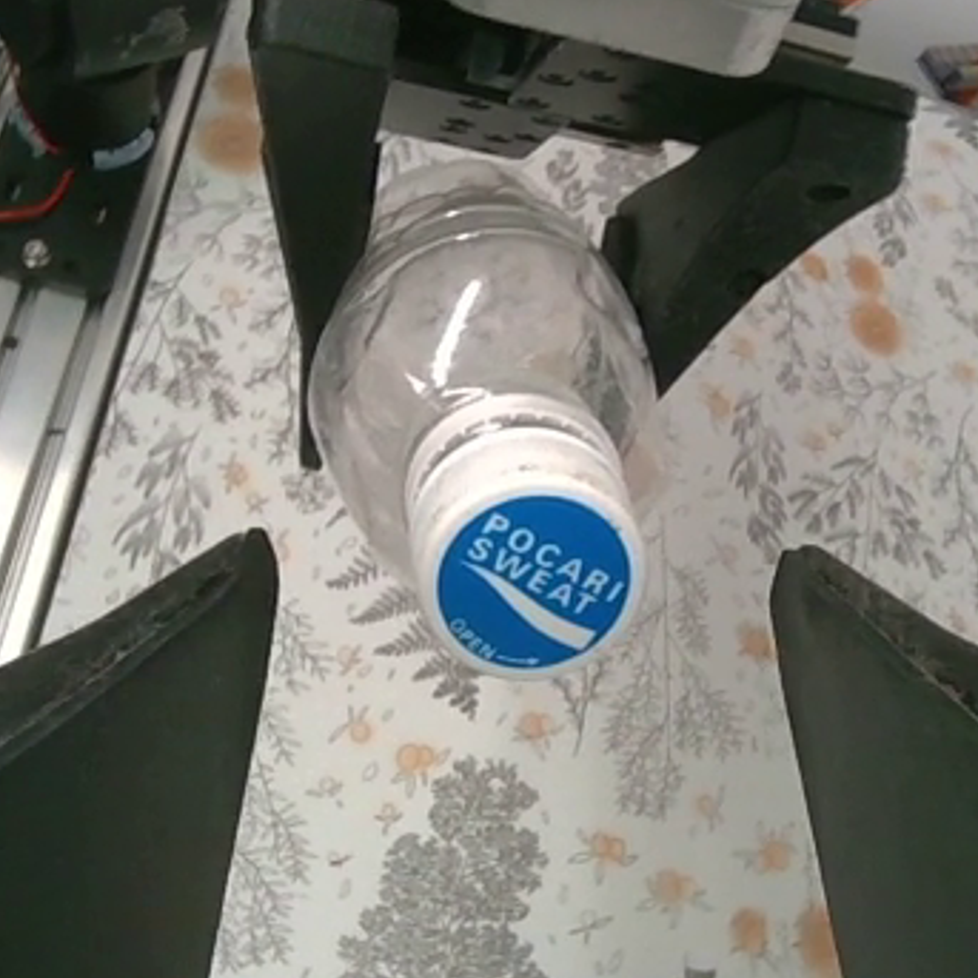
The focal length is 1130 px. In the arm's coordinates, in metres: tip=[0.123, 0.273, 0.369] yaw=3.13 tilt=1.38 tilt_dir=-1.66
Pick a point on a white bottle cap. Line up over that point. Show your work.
White bottle cap: pixel (526, 548)
Going straight down, the gripper lands at: (522, 567)
Gap right in the image ≈ -0.004 m
Gap up in the image ≈ -0.002 m
Image right, in the arm's axes = (cos(yaw), sin(yaw)) = (cos(3.13), sin(3.13)) = (-1.000, 0.012)
Image up, in the arm's axes = (-sin(yaw), cos(yaw)) = (-0.012, -1.000)
Move = gap right · image right + gap up · image up = -0.004 · (-1.000, 0.012) + (-0.002) · (-0.012, -1.000) = (0.004, 0.002) m
Goal = tip + move = (0.123, 0.273) + (0.004, 0.002) = (0.127, 0.275) m
Distance to move = √(0.004² + 0.002²) = 0.004 m
Lined up to begin with (within 0.02 m)? 0.004 < 0.02, so yes
